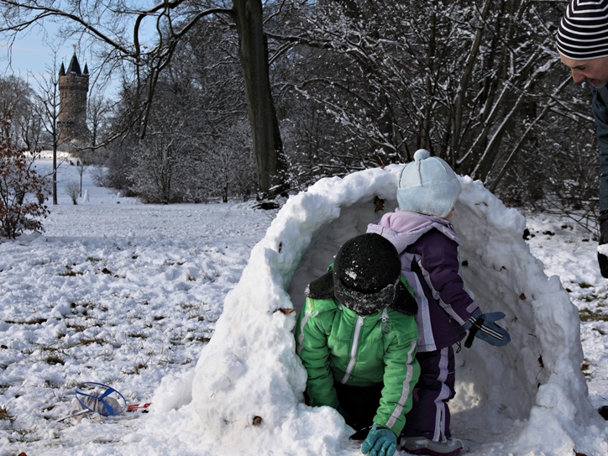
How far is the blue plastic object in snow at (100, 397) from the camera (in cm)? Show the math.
Edge pixels: (75, 397), (125, 401)
True size ≈ 26.9 cm
Size in the image = √((125 - 75)² + (401 - 397)²) = 50 px
Focal length ≈ 640 px
Distance from the camera = focal length · true size / size in the image = 640 · 26.9 / 50 = 344.3 cm
